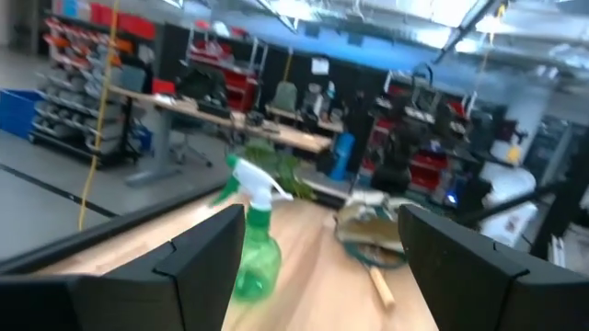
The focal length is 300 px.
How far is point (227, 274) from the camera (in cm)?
8.7
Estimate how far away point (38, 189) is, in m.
2.167
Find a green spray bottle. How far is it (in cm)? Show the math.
Position in the image: (252, 182)
Edges: (236, 298), (258, 168)
Apparent size = sqrt((258 - 236)**2 + (298 - 168)**2) = 132 px
Physical size ~ 16.5 cm
Distance from the camera = focal length * physical size / apparent size = 300 * 16.5 / 132 = 37.5 cm
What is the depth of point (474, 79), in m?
3.873
